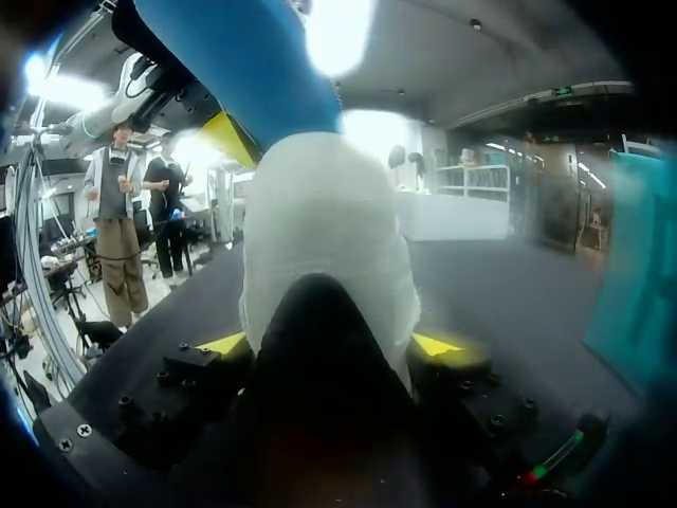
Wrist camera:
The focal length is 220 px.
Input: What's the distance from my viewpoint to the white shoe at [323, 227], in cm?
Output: 7.0 cm.
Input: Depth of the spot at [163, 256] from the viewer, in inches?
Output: 80.1 in.
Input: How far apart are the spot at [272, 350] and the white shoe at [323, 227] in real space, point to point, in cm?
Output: 4.4 cm.
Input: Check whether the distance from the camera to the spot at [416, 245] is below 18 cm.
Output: No.
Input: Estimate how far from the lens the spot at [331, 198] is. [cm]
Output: 6.9 cm.
